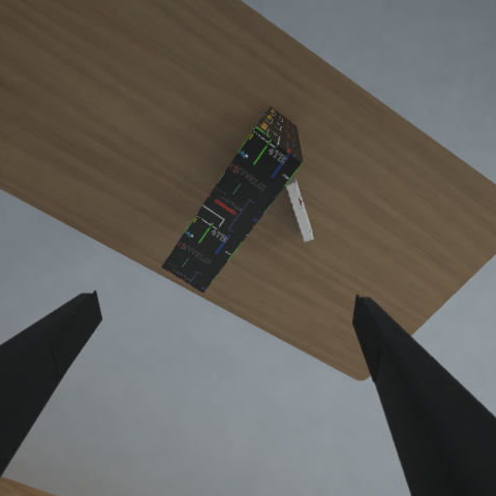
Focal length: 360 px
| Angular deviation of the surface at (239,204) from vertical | 90° |
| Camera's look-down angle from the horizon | 64° |
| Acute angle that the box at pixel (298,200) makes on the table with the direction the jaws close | 70° |
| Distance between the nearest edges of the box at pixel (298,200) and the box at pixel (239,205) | 2.1 centimeters |
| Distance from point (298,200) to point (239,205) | 14.7 centimeters |
